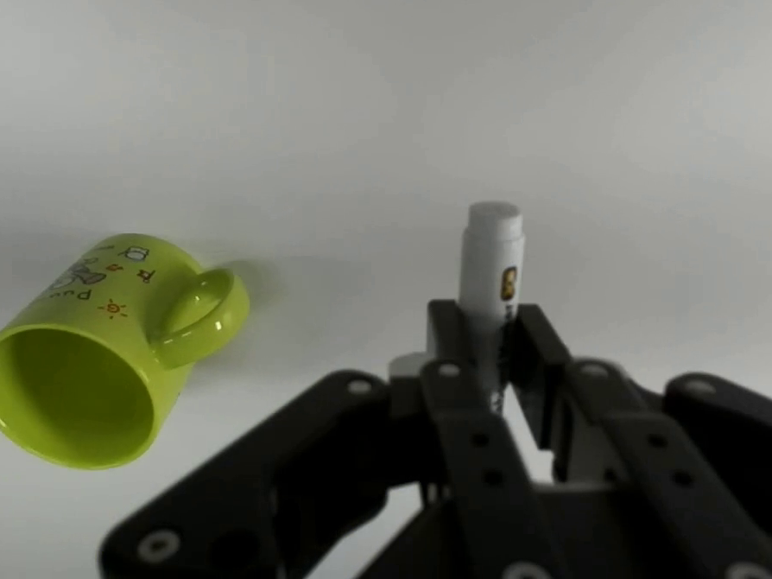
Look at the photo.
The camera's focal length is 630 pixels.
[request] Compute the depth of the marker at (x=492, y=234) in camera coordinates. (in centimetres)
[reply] ~15.1 centimetres
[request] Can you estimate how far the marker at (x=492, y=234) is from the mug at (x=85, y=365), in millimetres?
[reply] ~282 millimetres
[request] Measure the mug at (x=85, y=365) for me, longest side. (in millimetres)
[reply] ~125 millimetres
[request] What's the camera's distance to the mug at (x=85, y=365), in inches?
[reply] ~13.8 inches
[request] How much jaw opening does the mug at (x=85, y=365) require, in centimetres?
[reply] ~8.0 centimetres
